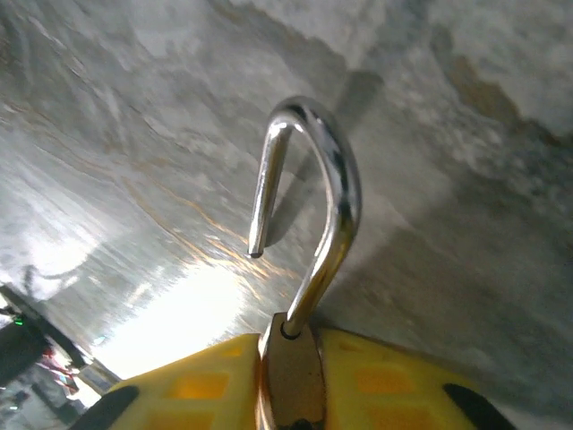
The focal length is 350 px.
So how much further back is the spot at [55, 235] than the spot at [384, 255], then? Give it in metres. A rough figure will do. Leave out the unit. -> 0.13
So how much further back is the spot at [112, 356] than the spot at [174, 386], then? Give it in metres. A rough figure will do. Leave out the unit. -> 0.21
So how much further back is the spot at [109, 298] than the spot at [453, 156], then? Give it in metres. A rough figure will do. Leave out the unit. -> 0.15
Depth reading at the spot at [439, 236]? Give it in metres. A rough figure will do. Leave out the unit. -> 0.06
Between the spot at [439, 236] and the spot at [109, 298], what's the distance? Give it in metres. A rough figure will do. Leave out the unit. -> 0.19
